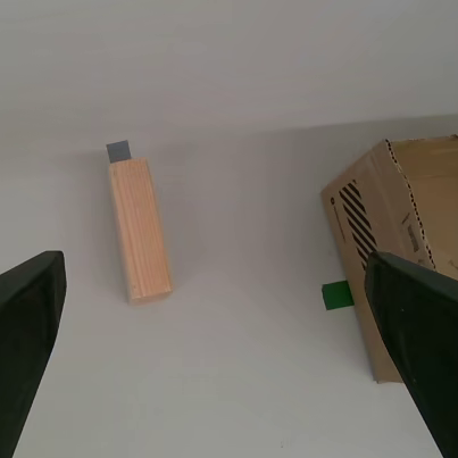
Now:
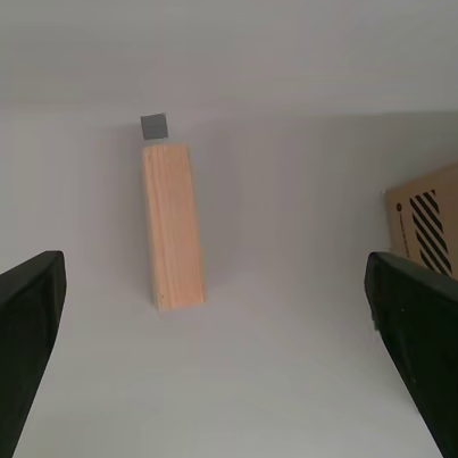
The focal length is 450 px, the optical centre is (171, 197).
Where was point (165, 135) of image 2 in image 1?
[128, 157]
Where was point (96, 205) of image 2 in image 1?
[72, 221]
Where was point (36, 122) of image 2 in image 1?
[16, 155]
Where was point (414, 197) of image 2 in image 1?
[342, 189]
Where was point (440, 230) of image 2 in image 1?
[364, 212]
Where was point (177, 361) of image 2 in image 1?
[154, 353]
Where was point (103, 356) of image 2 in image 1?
[87, 353]
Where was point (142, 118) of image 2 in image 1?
[108, 145]
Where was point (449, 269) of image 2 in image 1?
[375, 244]
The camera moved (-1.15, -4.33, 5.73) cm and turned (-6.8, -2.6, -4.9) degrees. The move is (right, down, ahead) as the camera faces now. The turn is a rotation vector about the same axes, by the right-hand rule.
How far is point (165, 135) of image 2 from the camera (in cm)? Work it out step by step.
In image 1: (128, 157)
Lens distortion: small
Corrected for the turn = (128, 157) rotated by (6.8, 2.6, 4.9) degrees = (154, 100)
Disparity in y = 100 - 135 = -35 px
Pixels from centre = 100 - 197 = -97 px
Depth = (focal length * move down - pixels from centre * move ahead) / disparity = (450 * (-4.33) - (-97) * 5.73) / (-35) = (-1948.5 - (-555.81)) / (-35) = -1392.69 / (-35) = 39.8 cm
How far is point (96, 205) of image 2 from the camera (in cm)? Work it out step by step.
In image 1: (72, 221)
Lens distortion: small
Corrected for the turn = (72, 221) rotated by (6.8, 2.6, 4.9) degrees = (94, 160)
Disparity in y = 160 - 205 = -45 px
Pixels from centre = 160 - 197 = -37 px
Depth = (focal length * move down - pixels from centre * move ahead) / disparity = (450 * (-4.33) - (-37) * 5.73) / (-45) = (-1948.5 - (-212.01)) / (-45) = -1736.49 / (-45) = 38.6 cm
